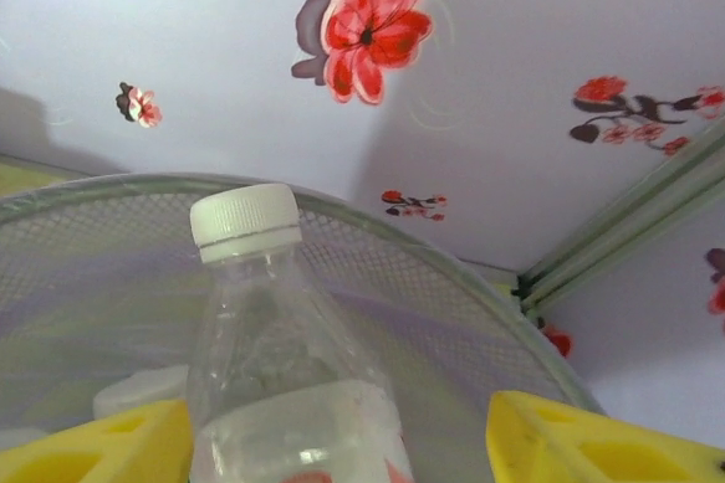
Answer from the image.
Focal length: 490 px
Q: what's the in-plane offset to the bin at (x=54, y=198) from the tool tip's line
Use cm.
A: Left 8.8 cm and up 1.8 cm
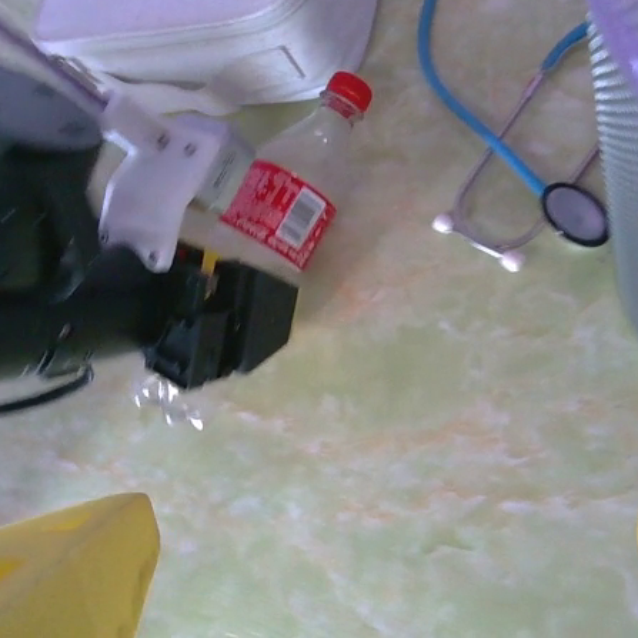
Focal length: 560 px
Q: what's the in-plane offset to the white case at (x=197, y=10) from the tool tip's line
Use cm.
A: Left 12.9 cm and up 9.1 cm
